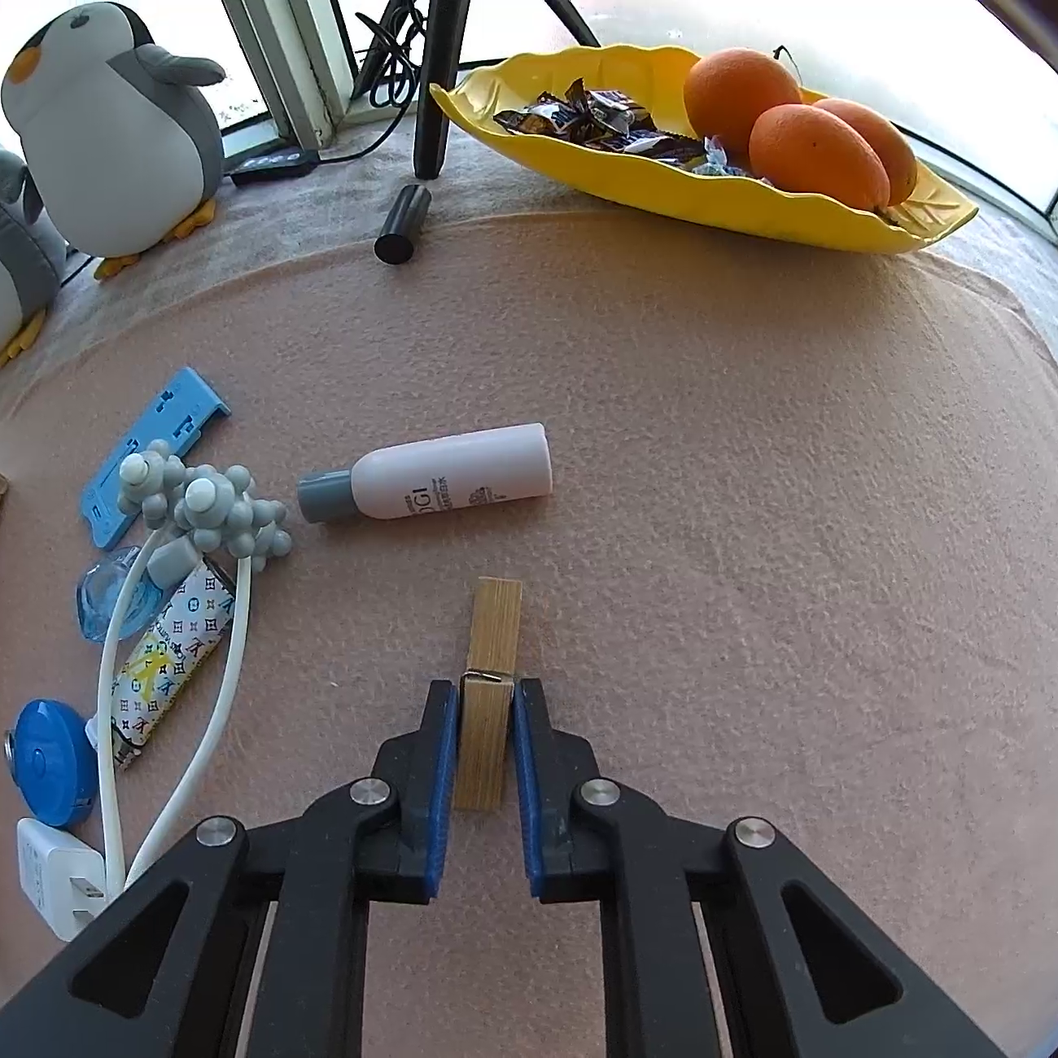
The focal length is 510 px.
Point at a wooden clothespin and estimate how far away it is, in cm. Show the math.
Pixel: (492, 640)
Endpoints: (475, 810), (498, 578)
Apparent size = sqrt((498 - 475)**2 + (810 - 578)**2) = 233 px
Actual size ~ 6.1 cm
Depth = focal length * actual size / apparent size = 510 * 6.1 / 233 = 13.4 cm
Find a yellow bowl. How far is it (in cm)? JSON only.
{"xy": [619, 174], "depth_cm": 13.5}
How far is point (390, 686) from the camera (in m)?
0.135
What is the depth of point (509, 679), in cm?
12.3
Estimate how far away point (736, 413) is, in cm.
14.8
